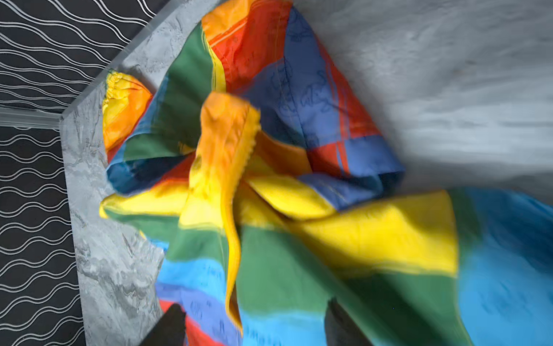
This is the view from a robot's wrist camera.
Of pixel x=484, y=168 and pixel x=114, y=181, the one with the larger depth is pixel x=114, y=181.
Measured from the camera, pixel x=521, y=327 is 13 cm away.
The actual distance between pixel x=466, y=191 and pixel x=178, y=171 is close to 19 cm.
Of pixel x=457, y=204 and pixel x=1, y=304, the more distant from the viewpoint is pixel x=1, y=304.
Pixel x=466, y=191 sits 16 cm from the camera.
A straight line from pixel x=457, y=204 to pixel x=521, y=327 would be 6 cm long.
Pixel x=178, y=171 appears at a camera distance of 19 cm.
